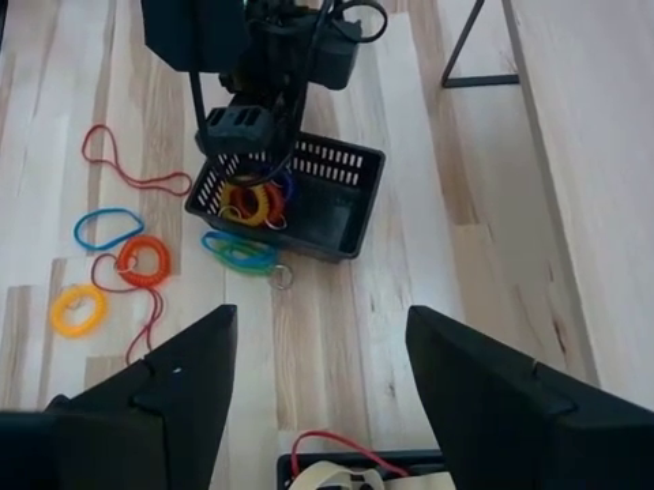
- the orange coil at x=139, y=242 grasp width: 5 centimetres
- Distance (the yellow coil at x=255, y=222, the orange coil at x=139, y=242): 12 centimetres
